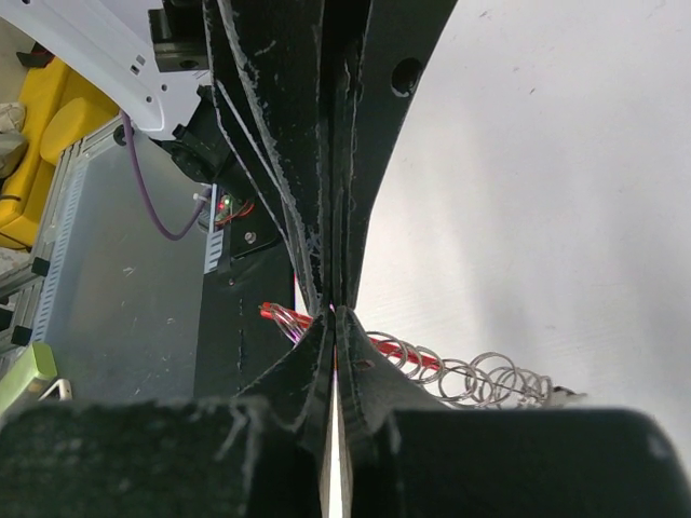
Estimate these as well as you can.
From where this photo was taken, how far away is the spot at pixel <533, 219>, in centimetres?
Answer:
39.0 cm.
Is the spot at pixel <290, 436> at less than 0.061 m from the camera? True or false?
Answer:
True.
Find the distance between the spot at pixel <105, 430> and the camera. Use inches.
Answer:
1.2 in.
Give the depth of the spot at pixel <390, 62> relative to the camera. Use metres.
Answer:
0.108 m.
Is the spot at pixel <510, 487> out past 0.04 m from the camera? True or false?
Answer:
False.
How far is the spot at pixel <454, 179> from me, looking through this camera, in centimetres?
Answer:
44.5 cm.
